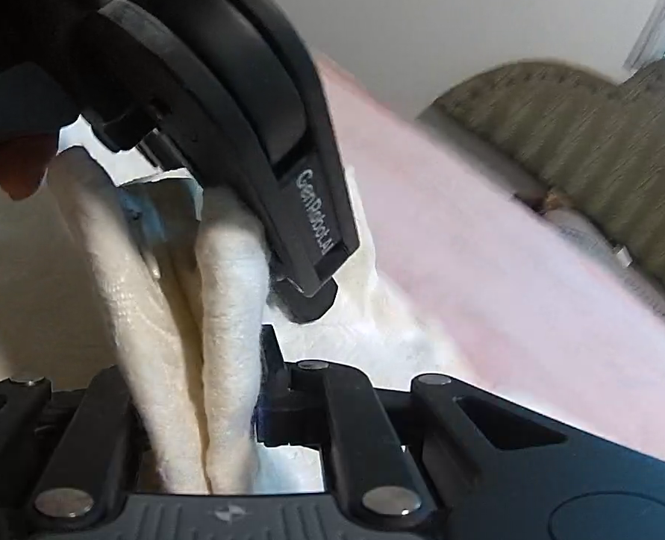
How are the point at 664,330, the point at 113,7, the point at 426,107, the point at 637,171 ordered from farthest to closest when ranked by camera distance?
the point at 426,107 → the point at 637,171 → the point at 664,330 → the point at 113,7

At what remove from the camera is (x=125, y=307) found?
86 millimetres

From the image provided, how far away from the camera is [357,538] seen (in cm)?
5.6

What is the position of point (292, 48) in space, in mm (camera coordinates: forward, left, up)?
(88, 6, 37)

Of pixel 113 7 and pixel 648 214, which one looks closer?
pixel 113 7

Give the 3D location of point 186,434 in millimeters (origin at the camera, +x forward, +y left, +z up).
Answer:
(85, 23, -27)

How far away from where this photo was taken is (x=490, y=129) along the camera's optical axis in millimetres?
1371

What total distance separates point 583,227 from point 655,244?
307 mm

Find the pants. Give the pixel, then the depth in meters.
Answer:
(228, 336), 0.090 meters

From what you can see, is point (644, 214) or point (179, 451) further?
point (644, 214)

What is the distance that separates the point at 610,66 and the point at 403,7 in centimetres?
58.7

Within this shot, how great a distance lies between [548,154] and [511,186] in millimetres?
131

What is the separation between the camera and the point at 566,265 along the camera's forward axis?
0.579m

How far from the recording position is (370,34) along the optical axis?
1439 millimetres

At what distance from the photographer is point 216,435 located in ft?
0.286

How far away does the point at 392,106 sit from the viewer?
4.831ft

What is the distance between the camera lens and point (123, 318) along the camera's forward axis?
3.39 inches

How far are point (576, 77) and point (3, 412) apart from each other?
1.465 m
